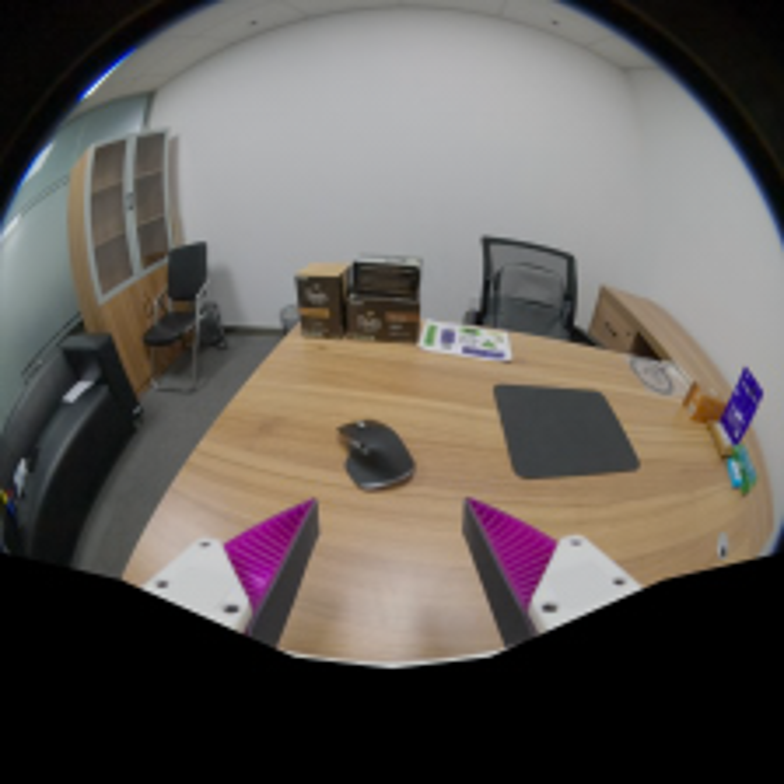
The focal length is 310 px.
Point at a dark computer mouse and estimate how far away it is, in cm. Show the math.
Pixel: (379, 460)
Edges: (365, 421), (386, 485)
Size in pixels = √((386 − 365)² + (485 − 421)²) = 67 px
Physical size ≈ 8.6 cm
Distance from the camera = focal length × physical size ÷ size in pixels = 310 × 8.6 ÷ 67 = 39.8 cm
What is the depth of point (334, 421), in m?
0.46
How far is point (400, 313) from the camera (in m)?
0.60
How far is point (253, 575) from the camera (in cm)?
8.5
